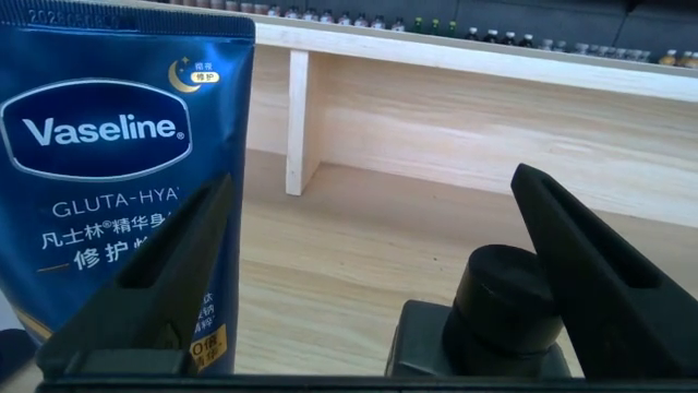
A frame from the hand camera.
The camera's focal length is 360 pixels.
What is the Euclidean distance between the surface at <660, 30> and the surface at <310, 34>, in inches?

80.4 in

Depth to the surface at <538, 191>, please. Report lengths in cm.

10.8 cm

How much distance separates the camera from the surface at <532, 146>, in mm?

414 mm

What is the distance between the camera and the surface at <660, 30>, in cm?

162.2 cm

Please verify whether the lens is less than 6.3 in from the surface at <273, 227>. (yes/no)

no

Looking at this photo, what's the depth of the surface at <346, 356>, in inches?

9.4 in

